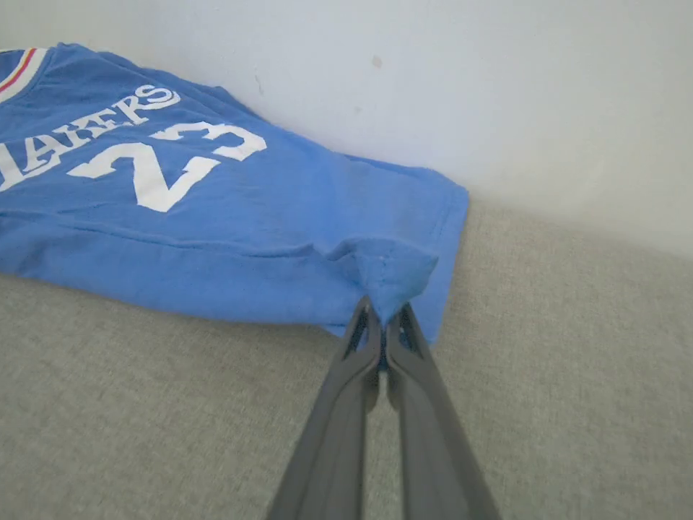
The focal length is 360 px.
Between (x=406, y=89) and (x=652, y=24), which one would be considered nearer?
(x=652, y=24)

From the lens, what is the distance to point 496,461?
5.71 inches

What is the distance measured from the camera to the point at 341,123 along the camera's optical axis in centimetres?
35.8

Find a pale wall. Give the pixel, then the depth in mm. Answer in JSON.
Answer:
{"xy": [574, 94], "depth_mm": 251}

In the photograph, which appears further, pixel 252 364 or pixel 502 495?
pixel 252 364

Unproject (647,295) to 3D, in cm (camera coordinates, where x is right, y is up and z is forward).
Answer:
(19.5, -2.3, 20.9)

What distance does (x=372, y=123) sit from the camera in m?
0.344

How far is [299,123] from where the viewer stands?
37.8cm

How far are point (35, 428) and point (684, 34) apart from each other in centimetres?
40.9

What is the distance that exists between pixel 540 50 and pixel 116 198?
0.304 meters

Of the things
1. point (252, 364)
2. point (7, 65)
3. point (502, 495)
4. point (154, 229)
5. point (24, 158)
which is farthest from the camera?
point (7, 65)

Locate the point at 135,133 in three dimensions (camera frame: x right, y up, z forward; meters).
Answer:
(-0.170, 0.102, 0.302)

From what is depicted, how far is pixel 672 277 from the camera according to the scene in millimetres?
222

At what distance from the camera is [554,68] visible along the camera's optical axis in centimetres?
24.4

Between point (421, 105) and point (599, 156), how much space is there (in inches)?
6.18

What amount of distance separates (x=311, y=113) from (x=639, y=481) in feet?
1.211

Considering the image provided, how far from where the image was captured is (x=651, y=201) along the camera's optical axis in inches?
11.21

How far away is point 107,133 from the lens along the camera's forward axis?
0.299m
